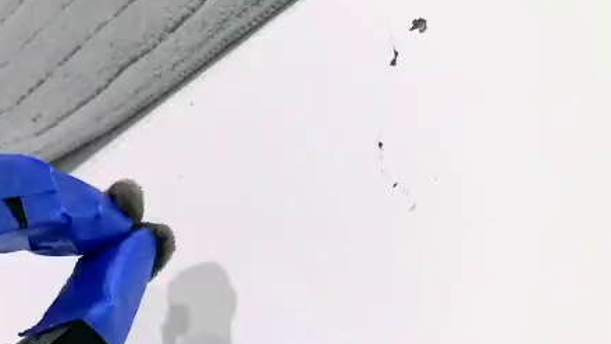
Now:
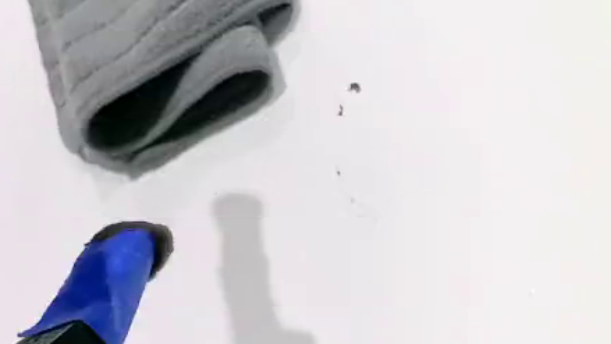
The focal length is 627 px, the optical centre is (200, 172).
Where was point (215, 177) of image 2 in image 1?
[217, 146]
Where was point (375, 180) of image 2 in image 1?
[432, 154]
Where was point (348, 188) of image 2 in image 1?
[391, 165]
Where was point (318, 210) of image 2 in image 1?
[344, 195]
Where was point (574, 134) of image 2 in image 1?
out of view
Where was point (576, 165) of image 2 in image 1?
out of view
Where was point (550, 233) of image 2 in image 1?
out of view
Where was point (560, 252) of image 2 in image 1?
out of view
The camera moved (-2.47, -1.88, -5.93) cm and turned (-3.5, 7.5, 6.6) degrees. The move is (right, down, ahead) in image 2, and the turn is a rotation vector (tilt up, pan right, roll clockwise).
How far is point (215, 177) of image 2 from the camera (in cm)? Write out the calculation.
Match in image 1: (217, 146)
Lens distortion: small
Corrected for the turn = (217, 146) rotated by (3.5, -7.5, -6.6) degrees = (129, 110)
Disparity in x = 129 - 215 = -86 px
Pixels from centre = 129 - 200 = -71 px
Depth = (focal length * move right - pixels from centre * move ahead) / disparity = (627 * (-2.47) - (-71) * (-5.93)) / (-86) = (-1548.69 - 421.03) / (-86) = -1969.72 / (-86) = 22.9 cm
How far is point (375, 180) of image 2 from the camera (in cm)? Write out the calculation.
Match in image 1: (432, 154)
Lens distortion: small
Corrected for the turn = (432, 154) rotated by (3.5, -7.5, -6.6) degrees = (338, 96)
Disparity in y = 96 - 180 = -84 px
Pixels from centre = 96 - 172 = -76 px
Depth = (focal length * move down - pixels from centre * move ahead) / disparity = (627 * (-1.88) - (-76) * (-5.93)) / (-84) = (-1178.76 - 450.68) / (-84) = -1629.44 / (-84) = 19.4 cm
